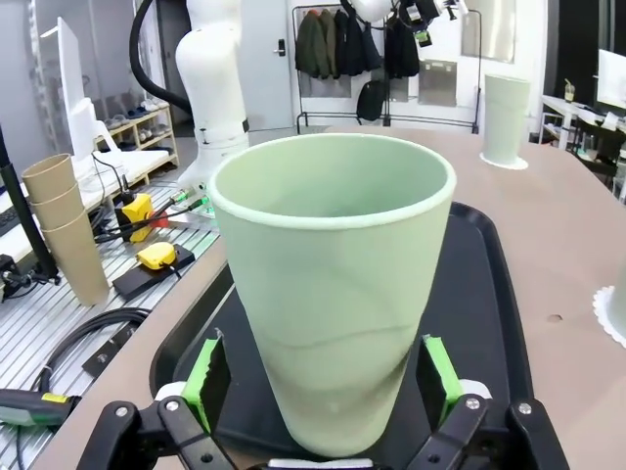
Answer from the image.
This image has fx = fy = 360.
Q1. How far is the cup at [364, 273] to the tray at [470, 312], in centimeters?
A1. 21.7

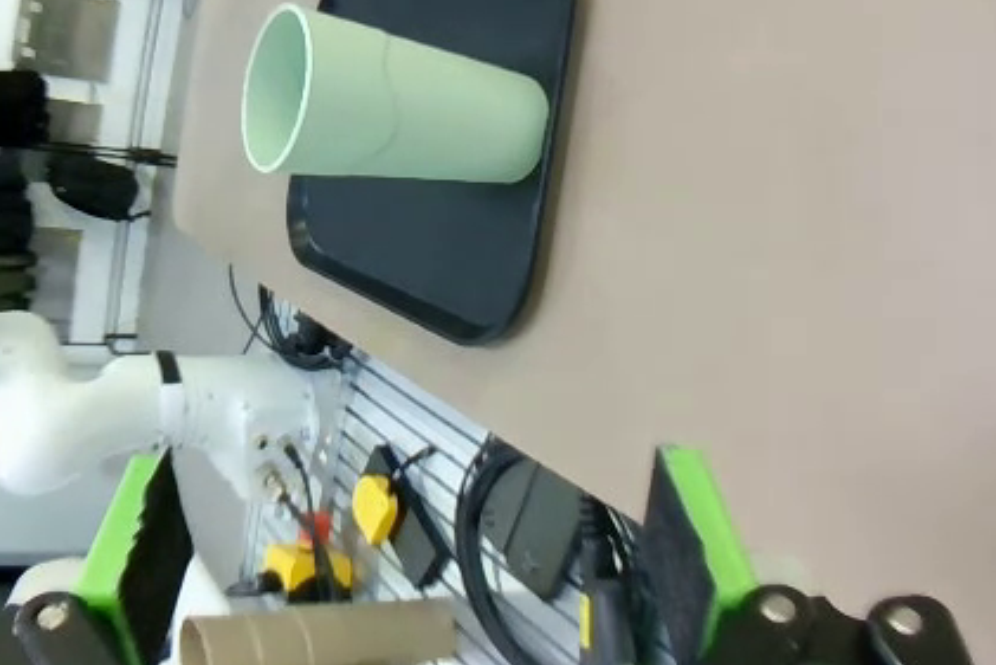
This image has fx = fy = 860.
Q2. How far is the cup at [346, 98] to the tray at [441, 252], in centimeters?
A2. 18.9

